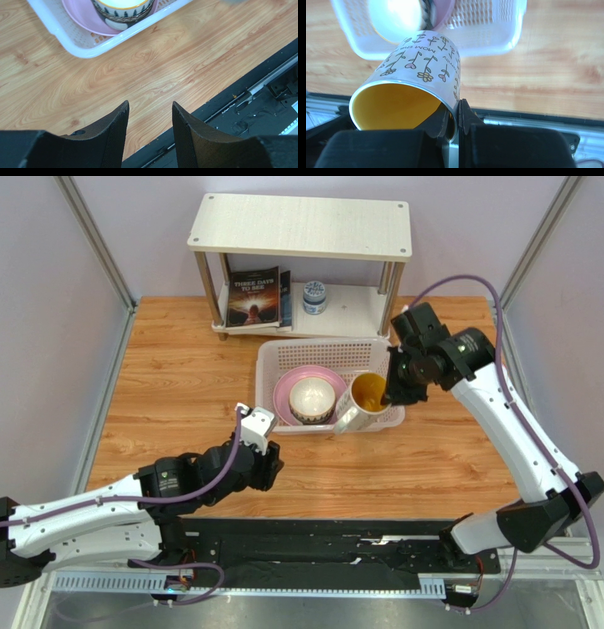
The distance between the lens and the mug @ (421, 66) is 11.7 cm.
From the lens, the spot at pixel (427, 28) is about 29.0 cm away.
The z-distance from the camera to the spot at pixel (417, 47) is 13.9 cm.
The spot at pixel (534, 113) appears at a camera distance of 39.9 cm.
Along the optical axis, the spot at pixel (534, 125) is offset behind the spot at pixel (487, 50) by 15.5 cm.
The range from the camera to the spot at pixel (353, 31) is 32.2 cm.
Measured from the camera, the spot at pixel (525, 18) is 31.3 cm away.
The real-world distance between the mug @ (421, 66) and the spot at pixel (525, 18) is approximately 29.1 cm.
